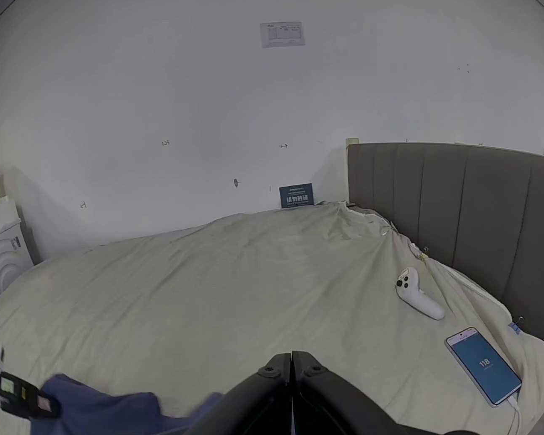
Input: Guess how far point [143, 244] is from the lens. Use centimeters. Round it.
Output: 106 cm, roughly.
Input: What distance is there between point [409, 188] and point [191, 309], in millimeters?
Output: Best guess: 671 mm.
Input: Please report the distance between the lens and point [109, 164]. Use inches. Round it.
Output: Point [109, 164] sits about 46 in away.
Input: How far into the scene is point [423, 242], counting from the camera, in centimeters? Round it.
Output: I'd say 57 cm.
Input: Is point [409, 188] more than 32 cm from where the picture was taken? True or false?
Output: True.
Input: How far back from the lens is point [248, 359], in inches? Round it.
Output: The depth is 14 in.
